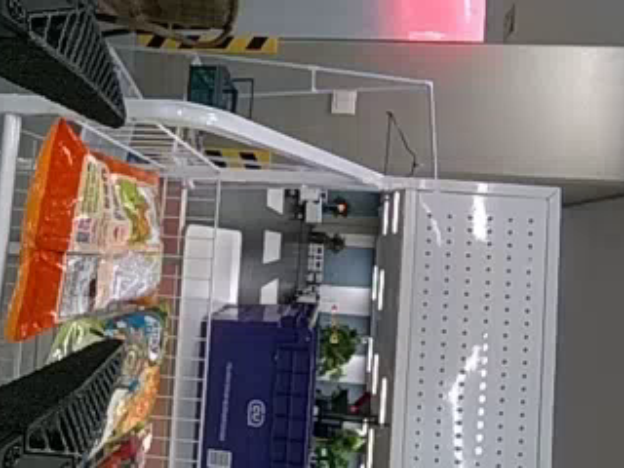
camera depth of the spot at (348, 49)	2.244 m.
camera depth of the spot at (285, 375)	1.170 m.
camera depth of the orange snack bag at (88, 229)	0.334 m.
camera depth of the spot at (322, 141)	2.221 m.
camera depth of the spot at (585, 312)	2.577 m.
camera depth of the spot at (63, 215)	0.320 m.
